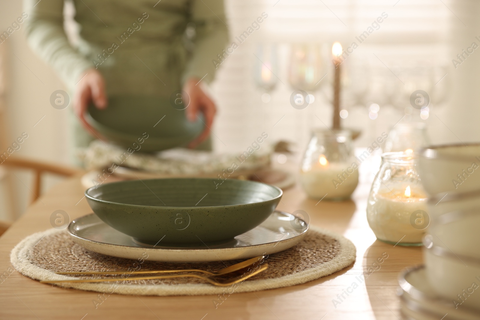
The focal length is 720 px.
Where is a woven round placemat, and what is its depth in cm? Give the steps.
Position in the image: (279, 271)
Endpoints: (12, 264), (353, 259)
Span in the image = √((353 − 12)² + (264 − 259)²) = 341 px
Actual span ≈ 36.0 cm
Distance = focal length × actual span / span in the image = 720 × 36.0 / 341 = 76.0 cm
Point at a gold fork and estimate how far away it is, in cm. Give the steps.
Position in the image: (166, 276)
Endpoints: (42, 282), (266, 269)
Span in the image = √((266 − 42)² + (282 − 269)²) = 224 px
Actual span ≈ 22.1 cm
Distance = focal length × actual span / span in the image = 720 × 22.1 / 224 = 71.0 cm
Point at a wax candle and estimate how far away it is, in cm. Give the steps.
Position in the image: (336, 83)
Endpoints: (336, 42), (336, 128)
Span in the image = 128 − 42 = 86 px
Actual span ≈ 14.4 cm
Distance = focal length × actual span / span in the image = 720 × 14.4 / 86 = 120.6 cm
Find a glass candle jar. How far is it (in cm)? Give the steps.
Position in the image: (398, 201)
Endpoints: (395, 152), (400, 244)
Span in the image = √((400 − 395)² + (244 − 152)²) = 92 px
Actual span ≈ 11.0 cm
Distance = focal length × actual span / span in the image = 720 × 11.0 / 92 = 86.1 cm
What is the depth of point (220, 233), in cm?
76.0
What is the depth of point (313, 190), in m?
1.146
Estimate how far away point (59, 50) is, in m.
1.635
